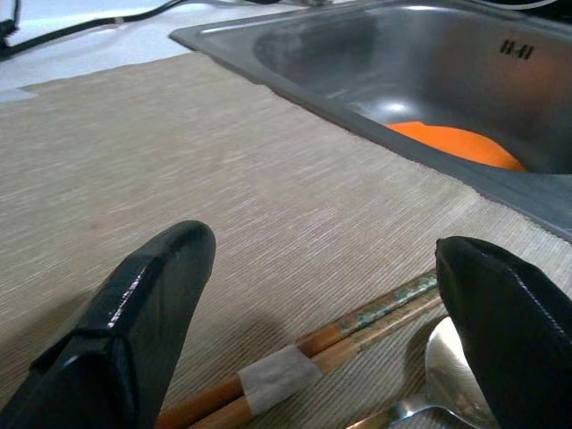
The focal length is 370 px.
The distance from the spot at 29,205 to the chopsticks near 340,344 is 16 centimetres.
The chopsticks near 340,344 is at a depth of 13 centimetres.
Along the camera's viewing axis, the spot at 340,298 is 15 centimetres out.
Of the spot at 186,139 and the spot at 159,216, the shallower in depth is the spot at 159,216.
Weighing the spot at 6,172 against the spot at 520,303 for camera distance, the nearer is the spot at 520,303.
